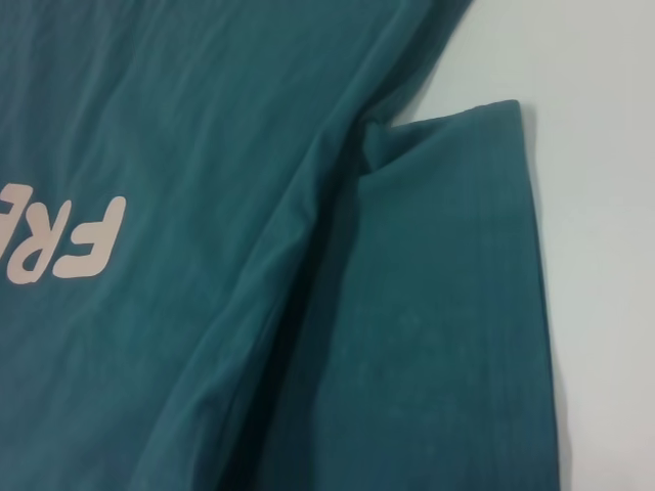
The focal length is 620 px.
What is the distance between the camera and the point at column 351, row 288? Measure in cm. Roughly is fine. 26 centimeters.
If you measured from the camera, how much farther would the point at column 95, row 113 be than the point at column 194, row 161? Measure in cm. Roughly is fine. 5 centimeters.
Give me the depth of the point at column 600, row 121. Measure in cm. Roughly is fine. 25 centimeters.
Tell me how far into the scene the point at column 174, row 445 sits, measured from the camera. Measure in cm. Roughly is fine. 22 centimeters.
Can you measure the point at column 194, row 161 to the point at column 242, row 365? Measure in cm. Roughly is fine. 14 centimeters.
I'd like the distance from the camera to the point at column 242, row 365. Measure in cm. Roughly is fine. 23 centimeters.
